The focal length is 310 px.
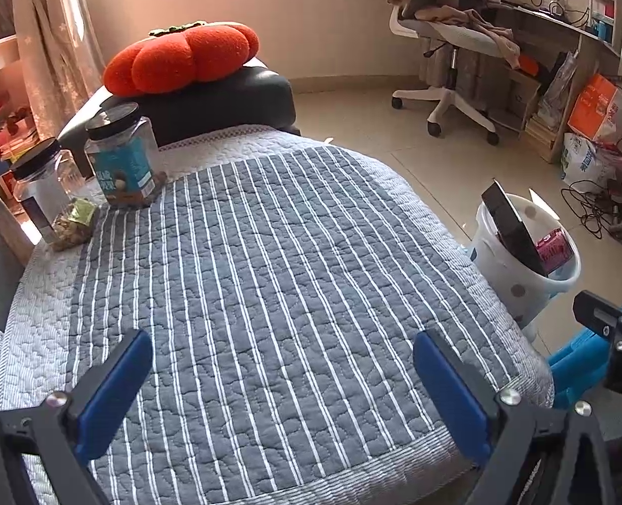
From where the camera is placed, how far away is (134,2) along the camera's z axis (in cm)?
92.6

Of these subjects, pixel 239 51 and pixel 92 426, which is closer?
pixel 92 426

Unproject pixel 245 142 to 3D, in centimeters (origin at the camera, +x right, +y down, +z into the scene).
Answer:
(-12.6, -21.7, 57.5)

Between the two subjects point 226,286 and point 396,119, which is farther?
point 396,119

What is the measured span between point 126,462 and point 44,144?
441 mm

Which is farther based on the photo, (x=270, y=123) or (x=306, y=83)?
(x=306, y=83)

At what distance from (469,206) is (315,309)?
0.790m

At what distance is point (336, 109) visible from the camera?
4.621 ft

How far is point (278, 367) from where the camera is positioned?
284 millimetres

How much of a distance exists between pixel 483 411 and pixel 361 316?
26.0 centimetres

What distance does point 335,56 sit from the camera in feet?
4.930

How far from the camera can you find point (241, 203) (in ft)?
1.507

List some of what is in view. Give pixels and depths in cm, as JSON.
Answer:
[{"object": "small snack packet", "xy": [72, 226], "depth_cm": 37.9}, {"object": "orange pumpkin cushion", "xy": [183, 58], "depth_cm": 46.1}, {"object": "striped grey quilt", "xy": [269, 257], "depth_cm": 38.3}]

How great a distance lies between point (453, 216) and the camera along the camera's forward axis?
33.99 inches

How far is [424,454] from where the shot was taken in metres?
0.226

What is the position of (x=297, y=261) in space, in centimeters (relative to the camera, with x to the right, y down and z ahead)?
(-1.7, 1.0, 37.8)

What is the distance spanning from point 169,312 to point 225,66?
488 mm

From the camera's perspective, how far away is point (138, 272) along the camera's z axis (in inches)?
14.37
